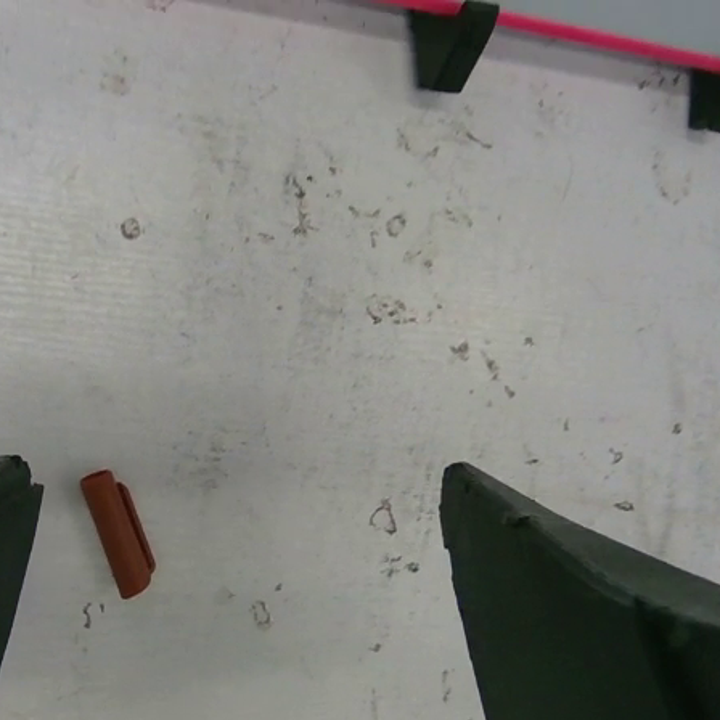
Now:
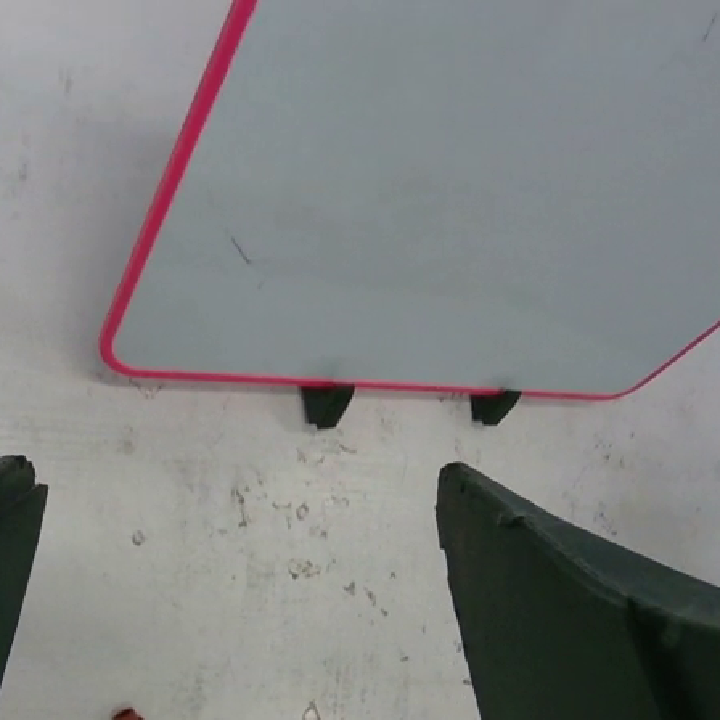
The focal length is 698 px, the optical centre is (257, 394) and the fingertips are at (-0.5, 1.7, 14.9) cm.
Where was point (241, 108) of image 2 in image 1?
out of view
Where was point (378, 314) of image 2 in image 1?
out of view
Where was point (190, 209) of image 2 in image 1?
out of view
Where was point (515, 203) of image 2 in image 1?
out of view
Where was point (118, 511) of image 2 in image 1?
[99, 183]
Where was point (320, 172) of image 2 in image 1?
out of view
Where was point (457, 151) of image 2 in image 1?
out of view
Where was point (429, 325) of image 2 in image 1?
out of view
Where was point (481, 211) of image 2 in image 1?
out of view
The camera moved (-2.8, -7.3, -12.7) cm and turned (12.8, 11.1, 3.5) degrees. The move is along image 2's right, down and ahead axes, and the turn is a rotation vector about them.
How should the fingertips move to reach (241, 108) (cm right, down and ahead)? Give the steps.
Match in image 1: out of view, so can't triangulate
Depth by eye: about 23.6 cm
Right of the camera = (x - centre x) * depth / focal length = (241 - 257) * 23.6 / 698 = -0.5 cm
Down from the camera = (y - centre y) * depth / focal length = (108 - 394) * 23.6 / 698 = -9.7 cm
From the fingertips = (right, down, depth) - fingertips = (-0.5, -9.7, 23.6) - (-0.5, 1.7, 14.9) = (0.0, -11.4, 8.7) cm
Is that point where the fingertips would close? no
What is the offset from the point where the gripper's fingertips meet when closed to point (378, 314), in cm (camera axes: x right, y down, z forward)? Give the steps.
Match in image 1: out of view, so can't triangulate
Depth by eye: about 35.5 cm
Right of the camera = (x - centre x) * depth / focal length = (378 - 257) * 35.5 / 698 = 6.2 cm
Down from the camera = (y - centre y) * depth / focal length = (314 - 394) * 35.5 / 698 = -4.1 cm
From the fingertips = (right, down, depth) - fingertips = (6.2, -4.1, 35.5) - (-0.5, 1.7, 14.9) = (6.7, -5.8, 20.6) cm
Is that point where the fingertips would close? no
